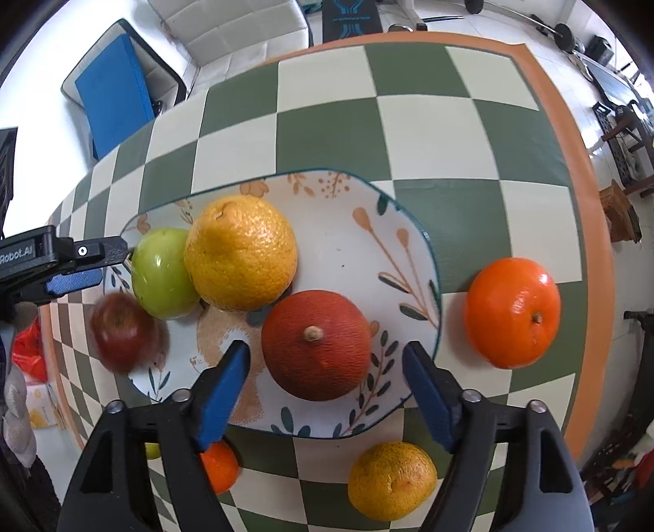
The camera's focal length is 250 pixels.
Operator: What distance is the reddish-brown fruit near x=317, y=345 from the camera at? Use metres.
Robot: 0.100 metres, roughly.
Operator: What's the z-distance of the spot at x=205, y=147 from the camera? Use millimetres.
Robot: Looks like 181 millimetres.
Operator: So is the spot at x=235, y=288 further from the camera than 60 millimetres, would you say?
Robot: yes
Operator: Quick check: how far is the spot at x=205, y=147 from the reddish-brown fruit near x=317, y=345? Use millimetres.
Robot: Approximately 191 millimetres.
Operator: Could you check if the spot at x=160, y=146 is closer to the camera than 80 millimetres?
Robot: no
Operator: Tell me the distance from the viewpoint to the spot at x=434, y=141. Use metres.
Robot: It's roughly 0.143 metres from the lens.
